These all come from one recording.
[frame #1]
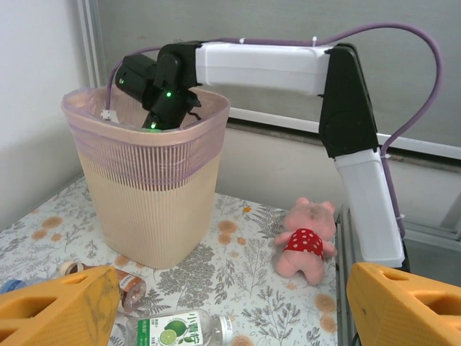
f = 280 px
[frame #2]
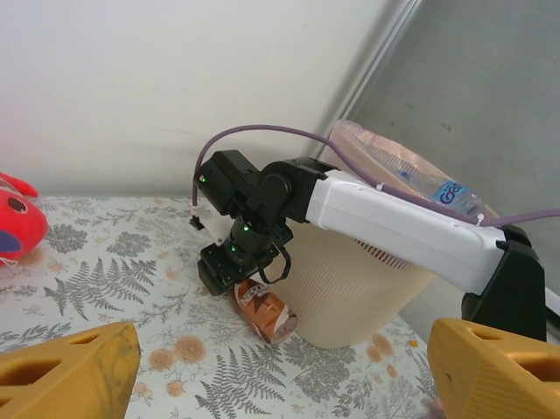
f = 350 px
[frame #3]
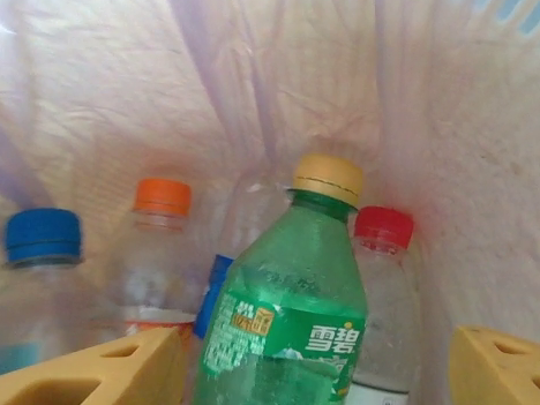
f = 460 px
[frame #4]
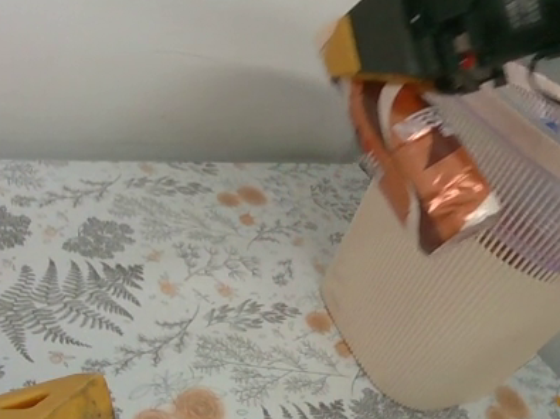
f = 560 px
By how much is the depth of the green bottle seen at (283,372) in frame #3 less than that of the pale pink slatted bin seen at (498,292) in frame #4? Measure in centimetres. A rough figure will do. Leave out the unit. 31
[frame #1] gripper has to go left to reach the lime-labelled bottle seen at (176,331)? yes
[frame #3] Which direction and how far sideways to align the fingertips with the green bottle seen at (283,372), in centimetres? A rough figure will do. left: 1
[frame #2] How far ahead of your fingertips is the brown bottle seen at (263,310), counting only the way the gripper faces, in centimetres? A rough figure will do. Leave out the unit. 32
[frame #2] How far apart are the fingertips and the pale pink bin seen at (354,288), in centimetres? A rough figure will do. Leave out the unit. 42
